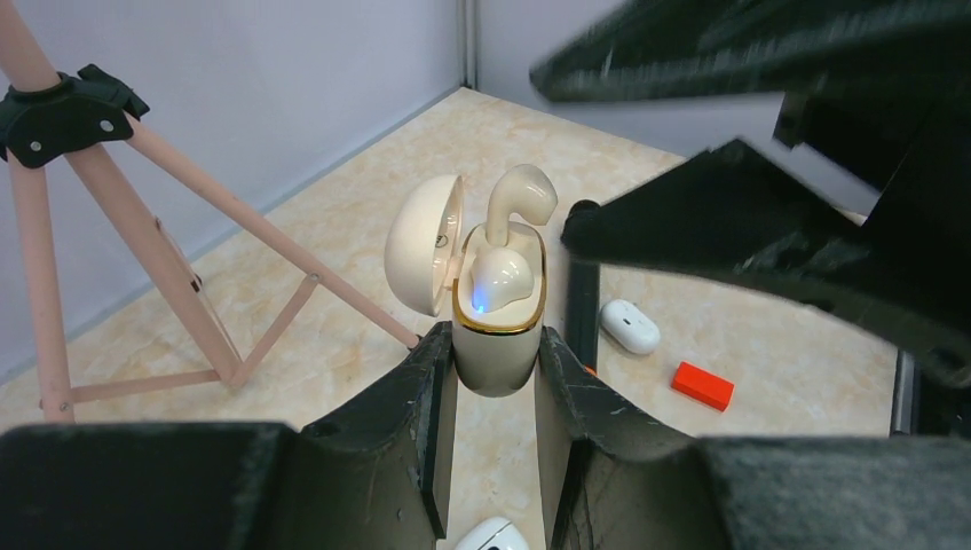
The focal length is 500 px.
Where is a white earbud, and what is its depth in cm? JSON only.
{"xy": [504, 281], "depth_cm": 11.4}
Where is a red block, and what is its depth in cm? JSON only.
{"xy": [696, 383], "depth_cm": 45.3}
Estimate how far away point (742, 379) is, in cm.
47.1
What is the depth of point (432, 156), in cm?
73.5
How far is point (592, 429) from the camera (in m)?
0.075
